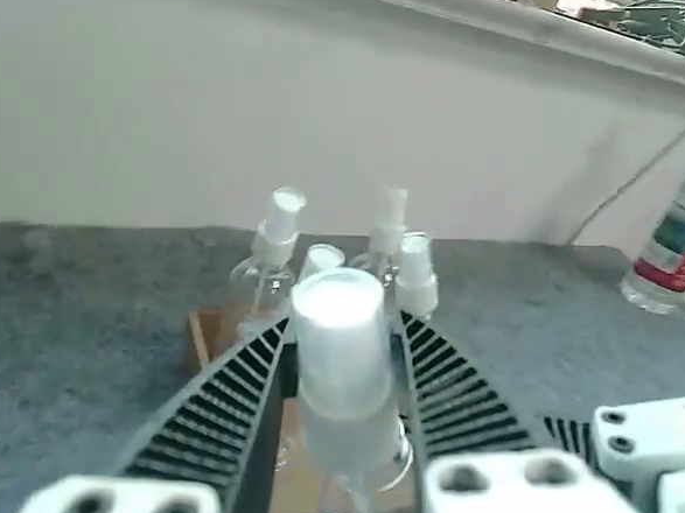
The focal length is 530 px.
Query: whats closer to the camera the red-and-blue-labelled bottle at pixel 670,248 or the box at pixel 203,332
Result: the box
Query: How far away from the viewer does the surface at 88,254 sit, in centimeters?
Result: 42.3cm
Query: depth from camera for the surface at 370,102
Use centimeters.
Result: 49.4cm
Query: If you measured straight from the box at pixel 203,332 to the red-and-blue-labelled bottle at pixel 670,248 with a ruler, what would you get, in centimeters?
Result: 52.9cm
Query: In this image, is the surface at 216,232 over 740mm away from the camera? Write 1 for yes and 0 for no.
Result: 0
